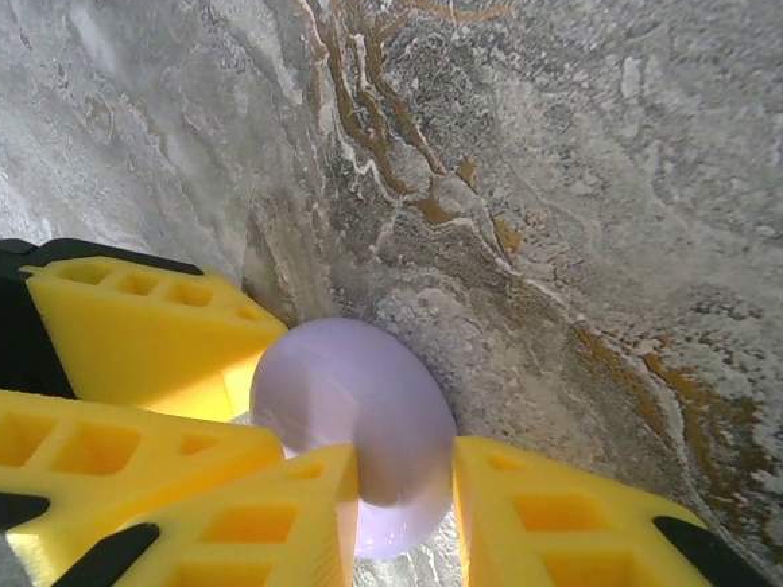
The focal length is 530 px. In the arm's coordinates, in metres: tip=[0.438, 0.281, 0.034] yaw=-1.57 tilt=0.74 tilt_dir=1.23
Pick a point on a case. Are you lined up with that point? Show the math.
Case: pixel (349, 399)
Going straight down, the gripper lands at: (404, 463)
Error right in the image ≈ -0.010 m
Error up in the image ≈ 0.010 m
Image right, in the arm's axes = (cos(yaw), sin(yaw)) = (cos(-1.57), sin(-1.57)) = (0.001, -1.000)
Image up, in the arm's axes = (-sin(yaw), cos(yaw)) = (1.000, 0.001)
Move = error right × image right + error up × image up = -0.010 × (0.001, -1.000) + 0.010 × (1.000, 0.001) = (0.010, 0.010) m
Goal = tip + move = (0.438, 0.281) + (0.010, 0.010) = (0.448, 0.291) m
Length of the move = √(0.010² + 0.010²) = 0.014 m
Lined up (within 0.02 m)? 0.014 < 0.02, so yes
